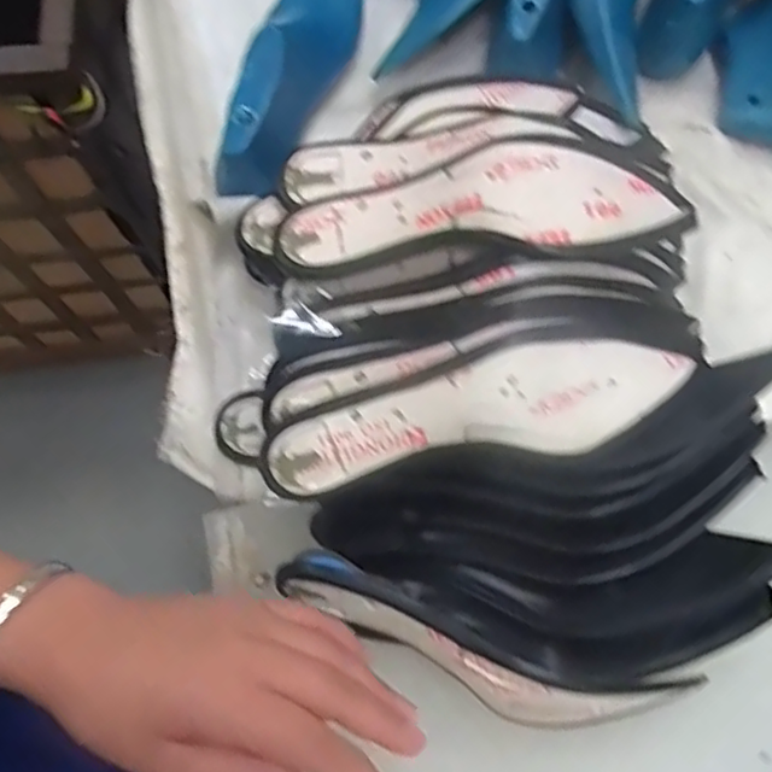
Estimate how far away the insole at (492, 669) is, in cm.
41.7
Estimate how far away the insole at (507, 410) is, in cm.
39.7
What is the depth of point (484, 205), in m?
0.410
